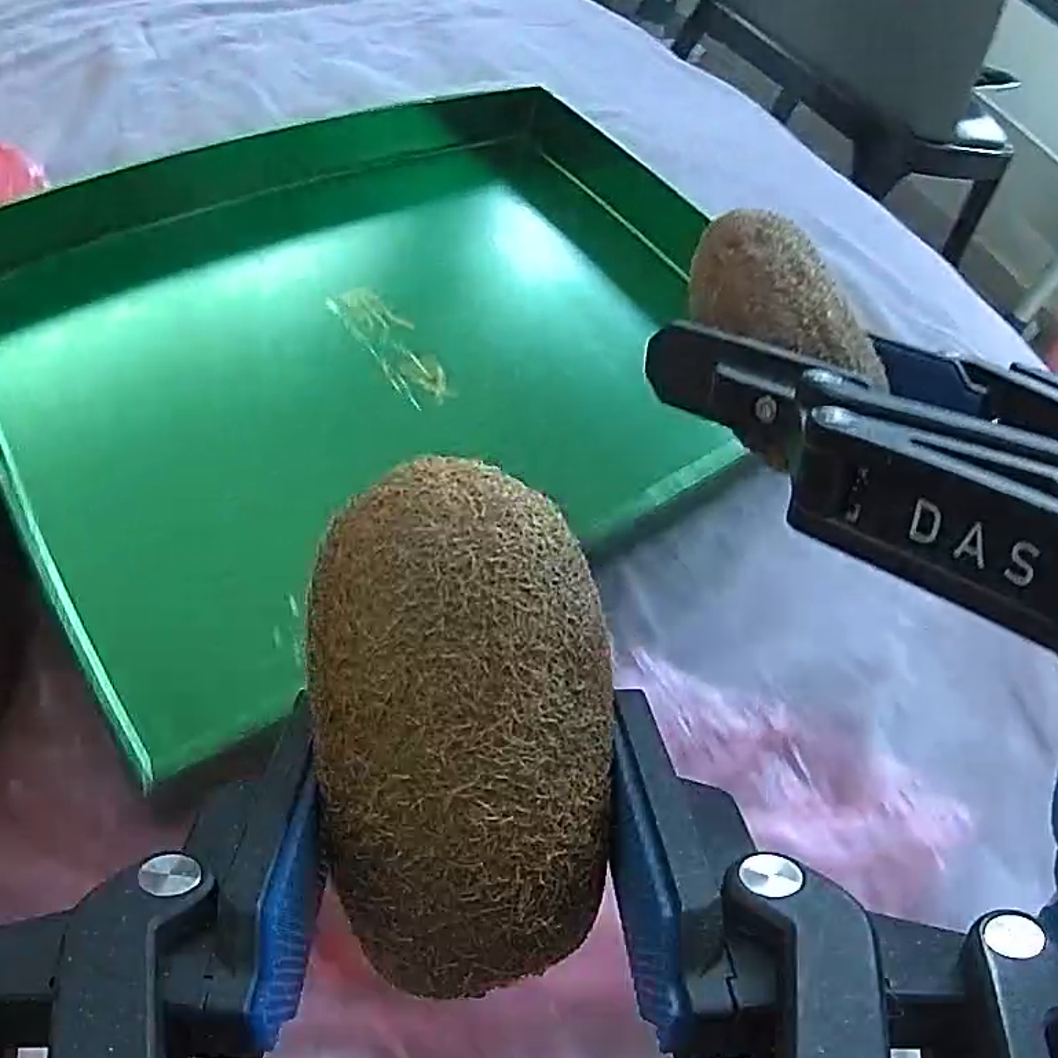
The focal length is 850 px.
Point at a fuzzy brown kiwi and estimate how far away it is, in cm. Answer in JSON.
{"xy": [454, 615], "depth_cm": 9.7}
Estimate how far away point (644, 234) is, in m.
0.380
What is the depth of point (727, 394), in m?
0.166
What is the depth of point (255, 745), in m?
0.193
